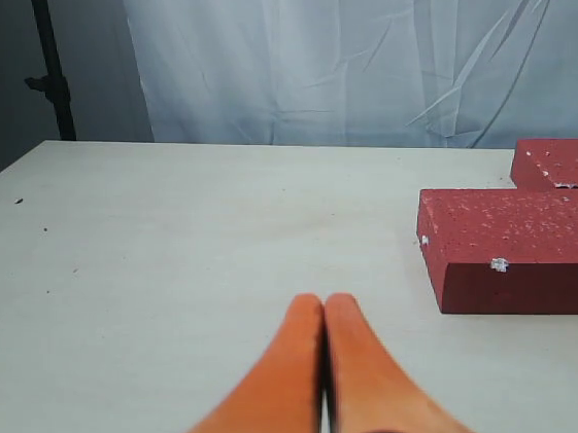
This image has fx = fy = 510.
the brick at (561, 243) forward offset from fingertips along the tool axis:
26 cm
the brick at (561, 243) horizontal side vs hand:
right
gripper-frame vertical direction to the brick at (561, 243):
down
